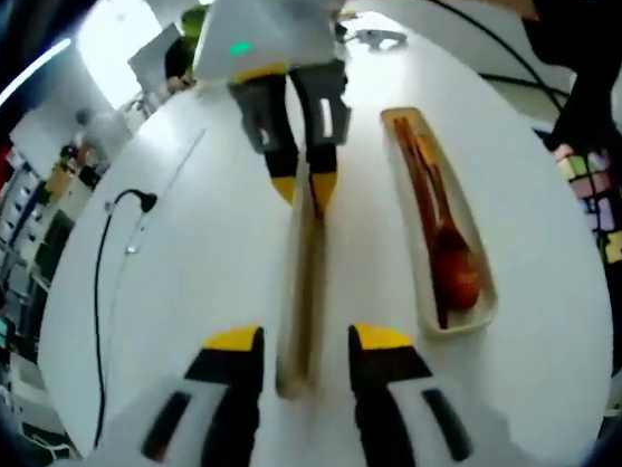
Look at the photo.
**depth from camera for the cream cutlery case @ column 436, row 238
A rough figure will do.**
16 centimeters

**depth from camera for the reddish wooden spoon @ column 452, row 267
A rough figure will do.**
14 centimeters

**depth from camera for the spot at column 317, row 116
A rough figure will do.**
15 centimeters

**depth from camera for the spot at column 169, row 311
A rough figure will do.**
20 centimeters

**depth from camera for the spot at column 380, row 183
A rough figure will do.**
21 centimeters

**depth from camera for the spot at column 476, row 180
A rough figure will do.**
18 centimeters

